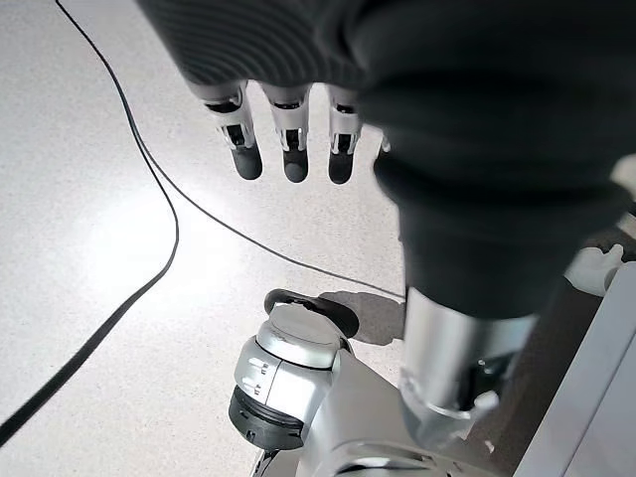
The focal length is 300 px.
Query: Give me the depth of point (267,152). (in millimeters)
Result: Point (267,152) sits about 625 mm away.
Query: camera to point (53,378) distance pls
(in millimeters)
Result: The depth is 571 mm.
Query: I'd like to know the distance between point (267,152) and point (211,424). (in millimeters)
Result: Roughly 549 mm in a straight line.
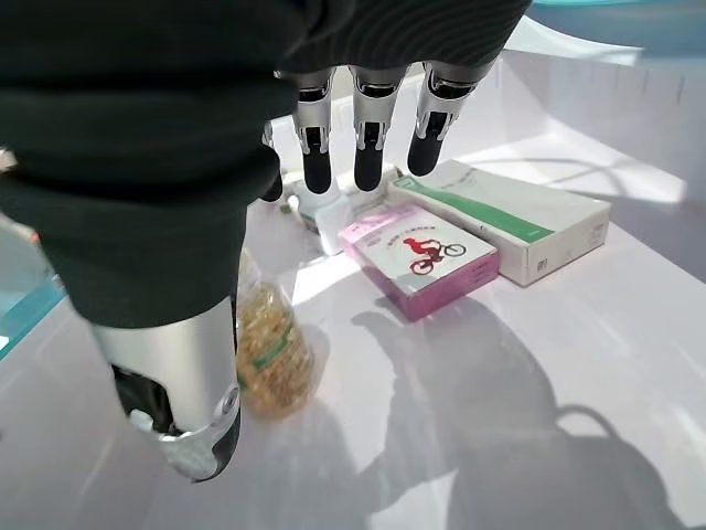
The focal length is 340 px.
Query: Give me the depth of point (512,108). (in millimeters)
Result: Point (512,108) sits about 394 mm away.
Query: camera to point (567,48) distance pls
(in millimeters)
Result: The depth is 259 mm.
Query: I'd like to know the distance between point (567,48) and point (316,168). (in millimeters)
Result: Roughly 254 mm in a straight line.
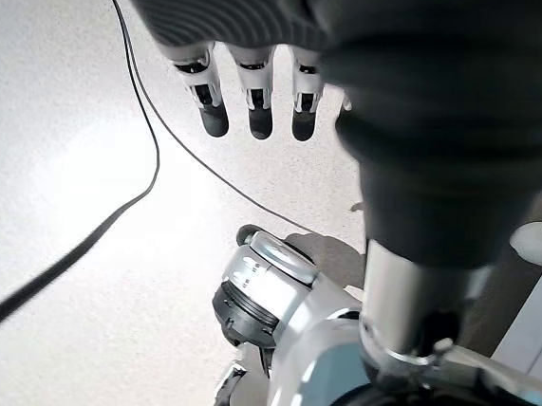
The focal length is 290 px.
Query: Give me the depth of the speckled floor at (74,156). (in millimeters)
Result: The speckled floor at (74,156) sits about 604 mm away.
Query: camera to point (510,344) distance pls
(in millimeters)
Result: The depth is 520 mm.
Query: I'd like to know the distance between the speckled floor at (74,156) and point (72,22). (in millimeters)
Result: Roughly 278 mm in a straight line.
